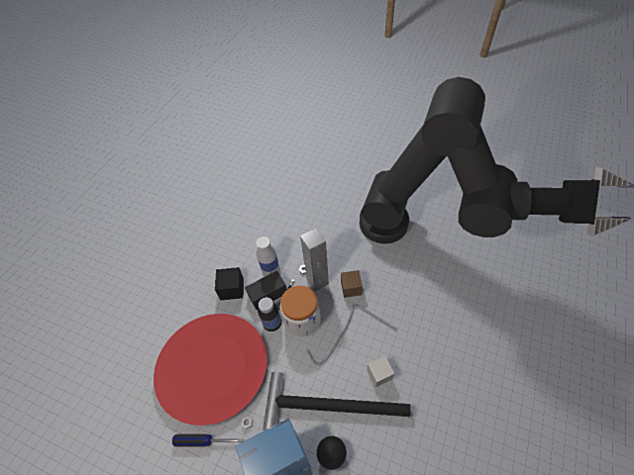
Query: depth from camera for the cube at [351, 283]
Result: I'd estimate 950 mm.
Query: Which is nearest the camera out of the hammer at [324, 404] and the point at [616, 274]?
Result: The nearer one is the hammer at [324, 404].
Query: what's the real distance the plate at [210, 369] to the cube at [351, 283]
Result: About 360 mm, straight-line.
